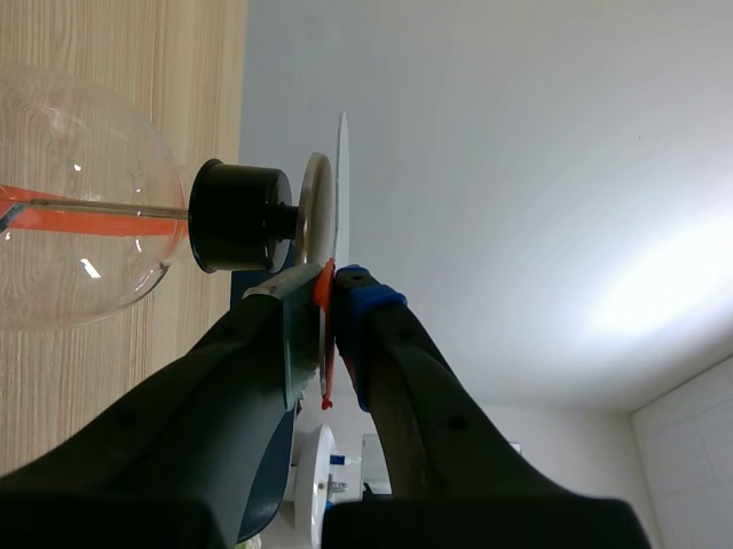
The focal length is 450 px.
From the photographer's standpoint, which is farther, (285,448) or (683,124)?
(683,124)

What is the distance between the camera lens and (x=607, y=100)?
106.3cm

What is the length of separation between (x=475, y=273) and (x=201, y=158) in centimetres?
136.5

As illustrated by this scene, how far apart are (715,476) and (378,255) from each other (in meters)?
1.946

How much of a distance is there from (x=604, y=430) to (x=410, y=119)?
96.49 inches

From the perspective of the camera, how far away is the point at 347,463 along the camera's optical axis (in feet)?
8.264

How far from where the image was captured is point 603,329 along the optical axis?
6.377 ft

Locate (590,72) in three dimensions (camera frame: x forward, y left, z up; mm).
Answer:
(1009, -494, 454)

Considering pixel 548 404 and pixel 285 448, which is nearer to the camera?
pixel 285 448

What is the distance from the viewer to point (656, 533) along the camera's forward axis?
7.933 feet

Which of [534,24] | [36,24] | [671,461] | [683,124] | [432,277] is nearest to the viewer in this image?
[36,24]

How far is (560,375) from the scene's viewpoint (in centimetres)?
235.6

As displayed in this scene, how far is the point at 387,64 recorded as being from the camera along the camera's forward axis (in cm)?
101.6

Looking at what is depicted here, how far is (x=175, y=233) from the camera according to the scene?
0.146m

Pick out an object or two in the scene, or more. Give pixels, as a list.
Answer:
- metal plate (315, 219)

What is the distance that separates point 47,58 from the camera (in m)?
0.220

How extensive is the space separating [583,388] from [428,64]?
2.102m

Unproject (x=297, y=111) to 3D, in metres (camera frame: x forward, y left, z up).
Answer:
(1.127, 0.192, 0.405)
